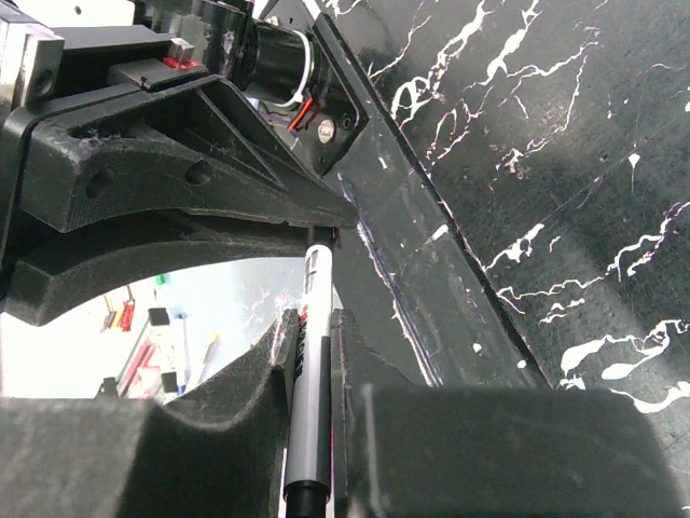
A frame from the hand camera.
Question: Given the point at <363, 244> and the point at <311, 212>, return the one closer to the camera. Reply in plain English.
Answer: The nearer to the camera, of the point at <363, 244> and the point at <311, 212>, is the point at <311, 212>.

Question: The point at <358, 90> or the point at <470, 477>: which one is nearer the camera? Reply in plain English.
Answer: In this photo, of the point at <358, 90> and the point at <470, 477>, the one closer to the camera is the point at <470, 477>.

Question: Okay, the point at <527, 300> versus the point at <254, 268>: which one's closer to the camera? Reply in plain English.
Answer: Between the point at <527, 300> and the point at <254, 268>, the lens is nearest to the point at <527, 300>.

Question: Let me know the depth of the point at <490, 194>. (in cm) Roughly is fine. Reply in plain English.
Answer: The depth at the point at <490, 194> is 28 cm.

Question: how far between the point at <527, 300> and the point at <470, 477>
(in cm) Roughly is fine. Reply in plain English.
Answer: The estimated distance from the point at <470, 477> to the point at <527, 300> is 25 cm.

